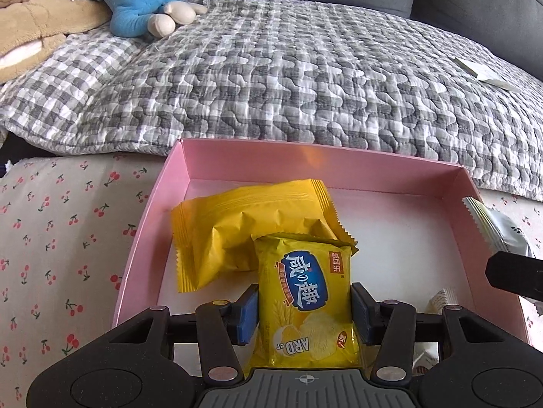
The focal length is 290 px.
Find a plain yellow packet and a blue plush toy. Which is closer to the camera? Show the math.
Plain yellow packet: at (214, 229), depth ~ 16.0 cm
Blue plush toy: at (141, 2), depth ~ 34.3 cm
Depths: 16.0 < 34.3
Closer: plain yellow packet
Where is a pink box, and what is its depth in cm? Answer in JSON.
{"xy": [421, 243], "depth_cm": 23.0}
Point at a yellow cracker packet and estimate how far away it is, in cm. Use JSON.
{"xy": [306, 328], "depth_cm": 12.8}
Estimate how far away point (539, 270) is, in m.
0.09
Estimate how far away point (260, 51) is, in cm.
28.1
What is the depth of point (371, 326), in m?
0.10
